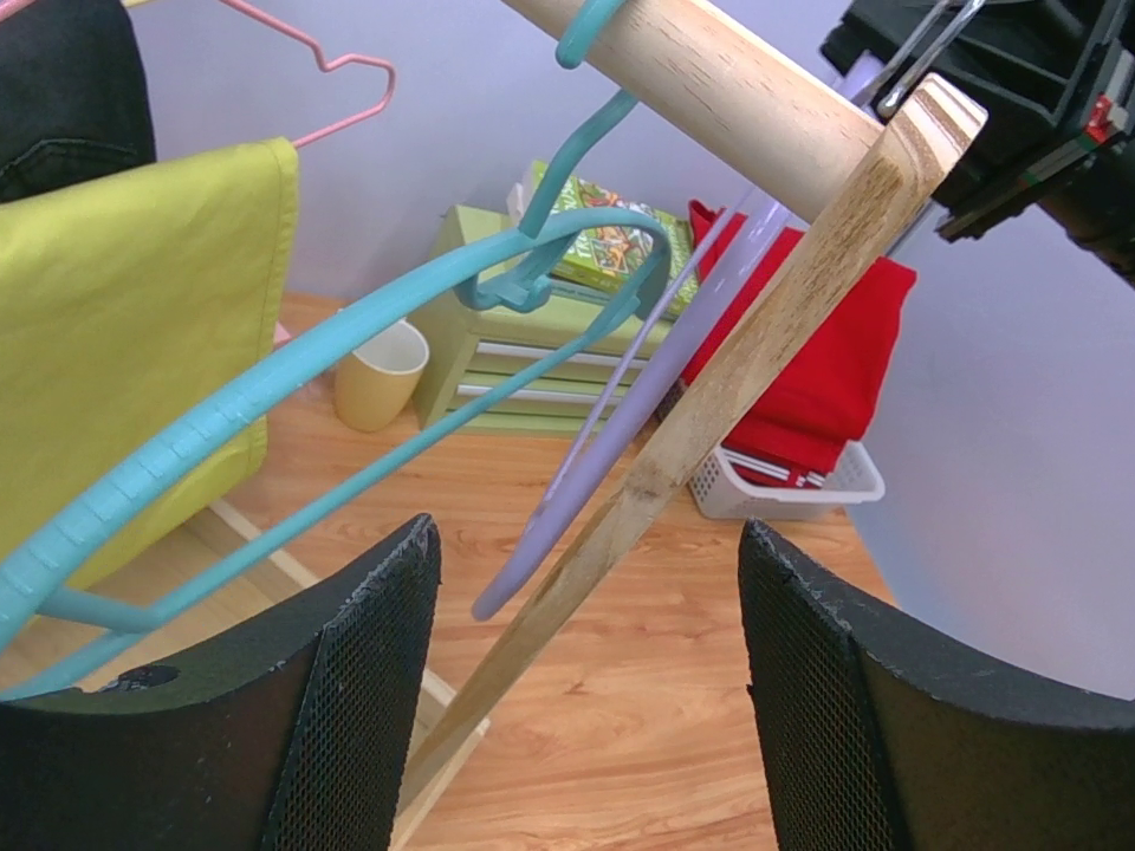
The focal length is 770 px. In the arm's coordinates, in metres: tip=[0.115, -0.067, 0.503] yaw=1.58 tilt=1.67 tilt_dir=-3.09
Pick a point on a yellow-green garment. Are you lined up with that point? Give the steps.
Yellow-green garment: at (41, 320)
Going straight down, the gripper lands: below the picture
Error right in the picture ≈ -0.180 m
Error up in the picture ≈ 0.172 m
Picture right, in the arm's axes = (cos(yaw), sin(yaw)) = (cos(1.58), sin(1.58)) = (-0.009, 1.000)
Picture up, in the arm's axes = (-sin(yaw), cos(yaw)) = (-1.000, -0.009)
Move = error right × picture right + error up × picture up = -0.180 × (-0.009, 1.000) + 0.172 × (-1.000, -0.009) = (-0.170, -0.182) m
New position = tip + move = (0.115, -0.067) + (-0.170, -0.182) = (-0.055, -0.249) m
Length of the move = √((-0.170)² + (-0.182)²) = 0.249 m
Lined up (within 0.02 m)? 0.249 ≥ 0.02, so no
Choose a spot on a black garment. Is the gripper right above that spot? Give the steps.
Black garment: at (15, 122)
Going straight down, the gripper lands: below the picture
Error right in the picture ≈ -0.234 m
Error up in the picture ≈ 0.262 m
Picture right, in the arm's axes = (cos(yaw), sin(yaw)) = (cos(1.58), sin(1.58)) = (-0.009, 1.000)
Picture up, in the arm's axes = (-sin(yaw), cos(yaw)) = (-1.000, -0.009)
Move = error right × picture right + error up × picture up = -0.234 × (-0.009, 1.000) + 0.262 × (-1.000, -0.009) = (-0.260, -0.236) m
New position = tip + move = (0.115, -0.067) + (-0.260, -0.236) = (-0.145, -0.303) m
Length of the move = √((-0.260)² + (-0.236)²) = 0.351 m
Lined up (within 0.02 m)? 0.351 ≥ 0.02, so no
